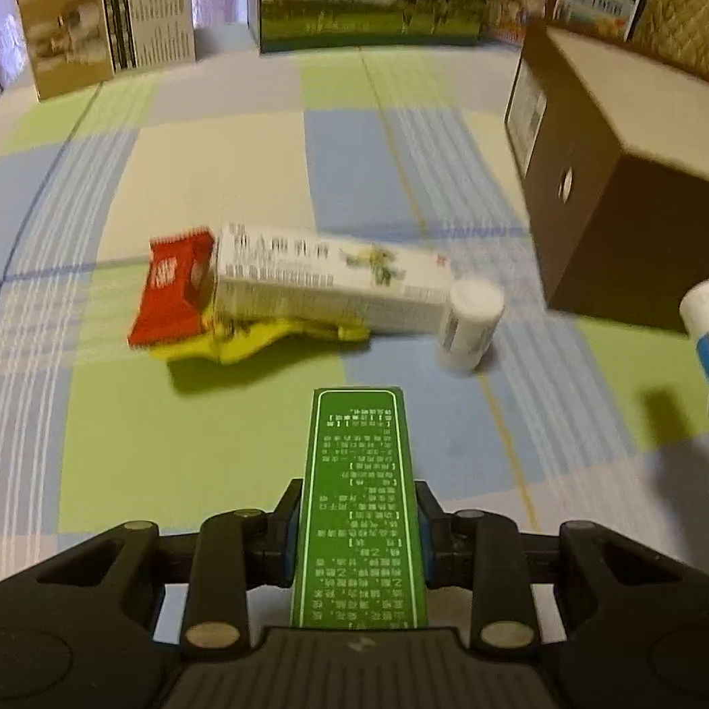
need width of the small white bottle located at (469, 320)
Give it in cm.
2.4 cm
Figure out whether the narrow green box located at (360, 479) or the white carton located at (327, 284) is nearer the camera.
the narrow green box
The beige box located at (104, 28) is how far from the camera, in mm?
375 mm
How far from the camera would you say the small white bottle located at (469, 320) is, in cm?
22.8 cm
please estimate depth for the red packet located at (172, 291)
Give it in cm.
24.9 cm
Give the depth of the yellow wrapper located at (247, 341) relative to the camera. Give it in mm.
237 mm
